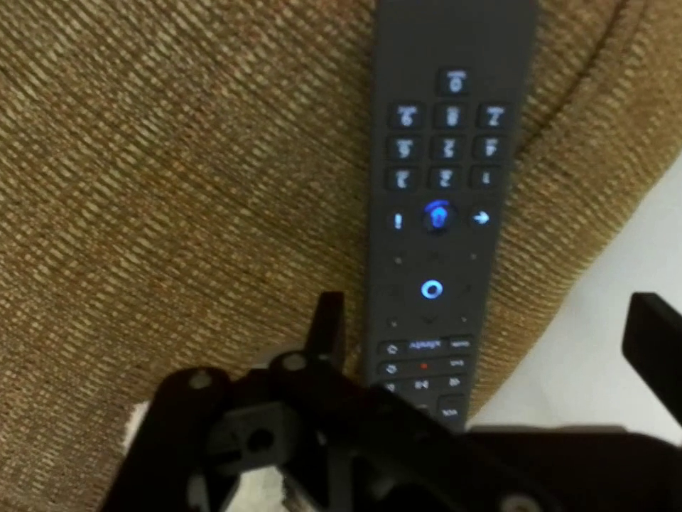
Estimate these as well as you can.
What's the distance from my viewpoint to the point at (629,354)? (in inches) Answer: I'd estimate 5.9 in.
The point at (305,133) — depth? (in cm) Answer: Roughly 17.2 cm from the viewpoint.
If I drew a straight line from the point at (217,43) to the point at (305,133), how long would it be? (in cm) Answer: Close to 3.9 cm.
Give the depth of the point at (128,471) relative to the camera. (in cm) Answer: Looks like 8.7 cm.
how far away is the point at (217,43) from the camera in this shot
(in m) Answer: Looks like 0.170 m.
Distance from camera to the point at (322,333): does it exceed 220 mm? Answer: no
